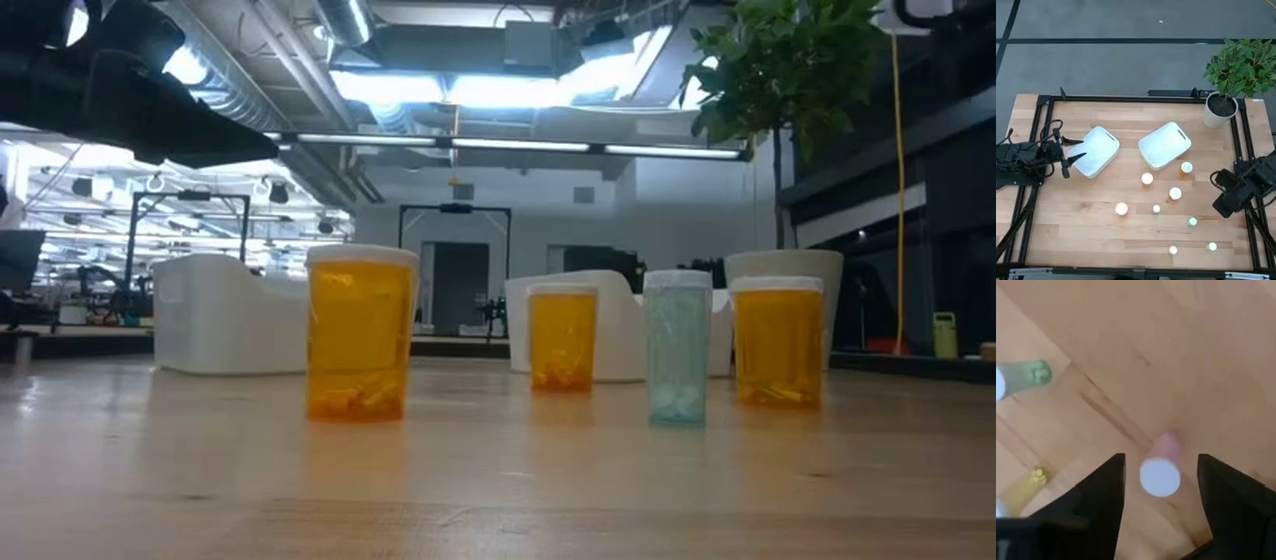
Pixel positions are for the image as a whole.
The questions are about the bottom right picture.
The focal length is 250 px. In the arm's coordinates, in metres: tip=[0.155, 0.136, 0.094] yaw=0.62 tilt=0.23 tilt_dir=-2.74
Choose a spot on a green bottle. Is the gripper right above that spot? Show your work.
Green bottle: at (1002, 379)
Spot straight below the gripper: (1182, 403)
Gap right in the image ≈ -0.115 m
Gap up in the image ≈ 0.026 m
Image right, in the arm's axes = (cos(yaw), sin(yaw)) = (cos(0.62), sin(0.62)) = (0.814, 0.581)
Image up, in the arm's axes = (-sin(yaw), cos(yaw)) = (-0.581, 0.814)
Move = gap right × image right + gap up × image up = -0.115 × (0.814, 0.581) + 0.026 × (-0.581, 0.814) = (-0.109, -0.046) m
Goal = tip + move = (0.155, 0.136) + (-0.109, -0.046) = (0.046, 0.090) m
Distance to move = √((-0.109)² + (-0.046)²) = 0.118 m
Lined up (within 0.02 m)? 0.118 ≥ 0.02, so no
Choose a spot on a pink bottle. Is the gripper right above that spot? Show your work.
Pink bottle: at (1160, 477)
Spot straight below the gripper: (1182, 403)
Gap right in the image ≈ -0.009 m
Gap up in the image ≈ -0.034 m
Image right, in the arm's axes = (cos(yaw), sin(yaw)) = (cos(0.62), sin(0.62)) = (0.814, 0.581)
Image up, in the arm's axes = (-sin(yaw), cos(yaw)) = (-0.581, 0.814)
Move = gap right × image right + gap up × image up = -0.009 × (0.814, 0.581) + (-0.034) × (-0.581, 0.814) = (0.012, -0.033) m
Goal = tip + move = (0.155, 0.136) + (0.012, -0.033) = (0.167, 0.103) m
Distance to move = √(0.012² + (-0.033)²) = 0.035 m
Lined up (within 0.02 m)? 0.035 ≥ 0.02, so no
